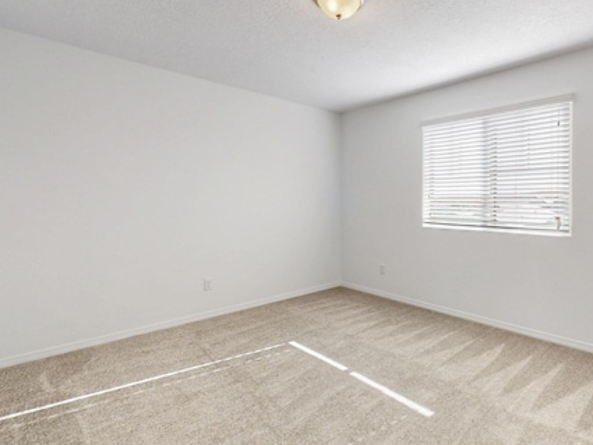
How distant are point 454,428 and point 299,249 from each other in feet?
9.25

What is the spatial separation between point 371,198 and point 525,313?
2060mm

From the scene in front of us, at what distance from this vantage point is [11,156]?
2563 millimetres

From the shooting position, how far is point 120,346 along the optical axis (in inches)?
118

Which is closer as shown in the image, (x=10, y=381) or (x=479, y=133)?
(x=10, y=381)

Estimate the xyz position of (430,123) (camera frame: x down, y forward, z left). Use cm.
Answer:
(-114, 379, -152)

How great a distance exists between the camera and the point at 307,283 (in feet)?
15.2

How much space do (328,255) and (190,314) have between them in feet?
6.76

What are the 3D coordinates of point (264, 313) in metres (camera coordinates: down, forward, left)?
(0.98, 3.84, 0.35)

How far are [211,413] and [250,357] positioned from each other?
719 mm

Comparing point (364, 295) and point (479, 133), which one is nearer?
point (479, 133)

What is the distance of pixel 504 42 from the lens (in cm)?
257

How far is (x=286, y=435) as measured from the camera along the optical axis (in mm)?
1875

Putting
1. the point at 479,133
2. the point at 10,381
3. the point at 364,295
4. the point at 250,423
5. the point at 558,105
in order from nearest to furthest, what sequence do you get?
the point at 250,423, the point at 10,381, the point at 558,105, the point at 479,133, the point at 364,295

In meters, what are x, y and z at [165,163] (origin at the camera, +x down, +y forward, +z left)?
(-0.59, 3.31, 1.29)

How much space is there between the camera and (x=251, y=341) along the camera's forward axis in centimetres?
309

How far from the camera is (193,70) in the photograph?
325cm

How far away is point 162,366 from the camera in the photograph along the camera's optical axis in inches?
105

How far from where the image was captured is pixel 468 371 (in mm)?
2534

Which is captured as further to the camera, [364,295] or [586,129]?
[364,295]

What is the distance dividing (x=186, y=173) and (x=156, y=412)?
214 centimetres

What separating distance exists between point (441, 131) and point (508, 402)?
2685mm

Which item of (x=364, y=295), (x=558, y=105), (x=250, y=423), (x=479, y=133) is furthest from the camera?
(x=364, y=295)
